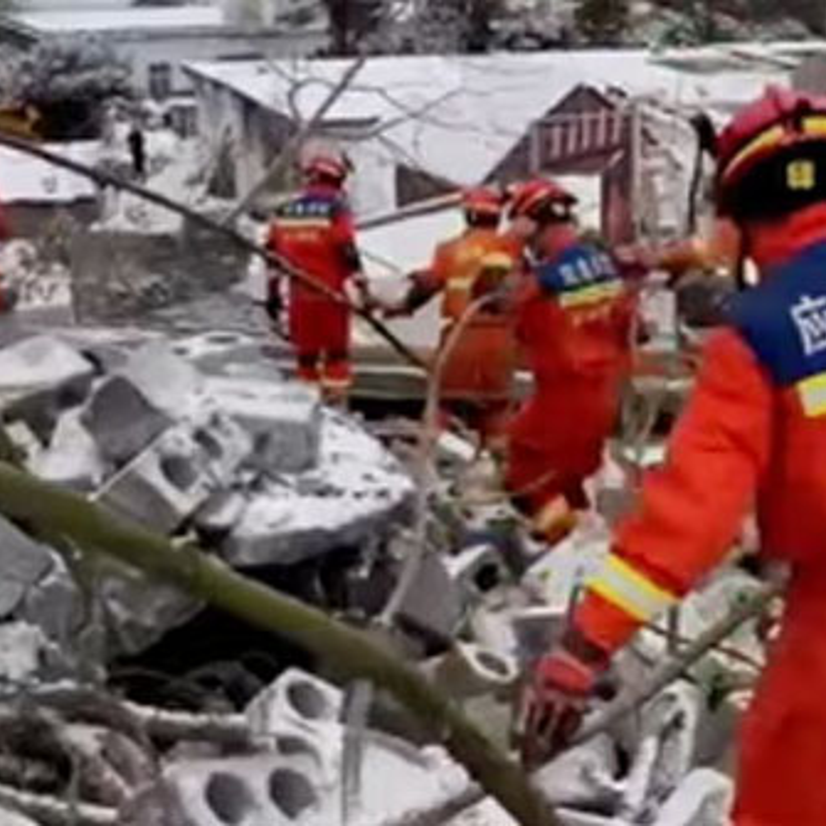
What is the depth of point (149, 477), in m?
6.00
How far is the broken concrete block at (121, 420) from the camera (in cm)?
639.5
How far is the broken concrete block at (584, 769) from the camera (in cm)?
541.8
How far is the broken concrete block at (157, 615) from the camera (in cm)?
577.7
